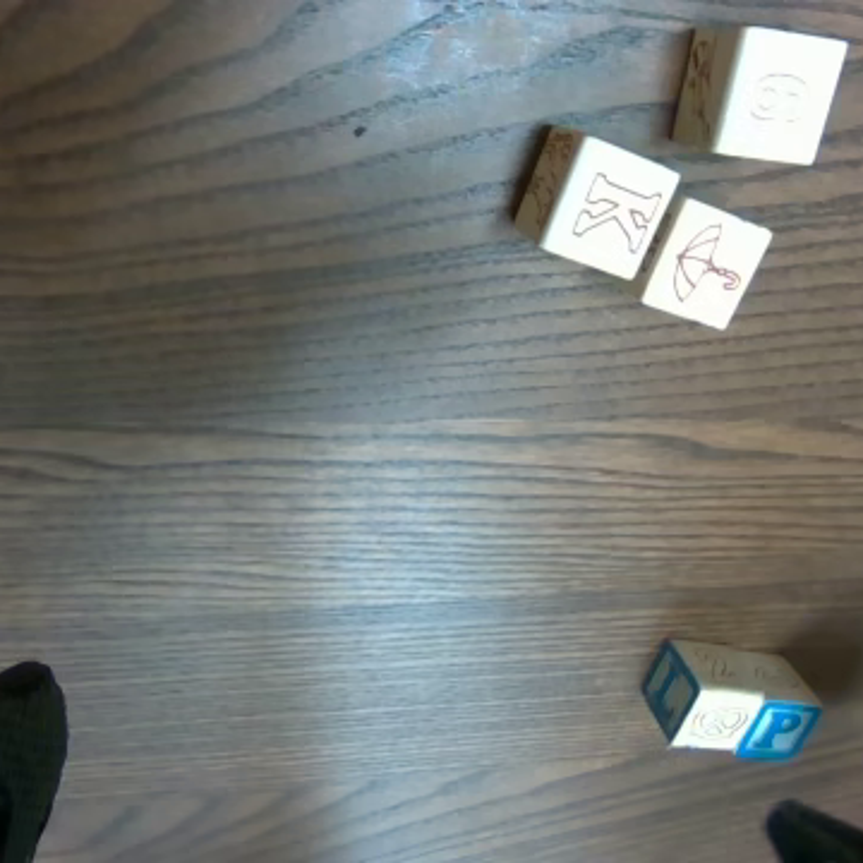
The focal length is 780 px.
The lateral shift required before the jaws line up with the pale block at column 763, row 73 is eight centimetres to the right.
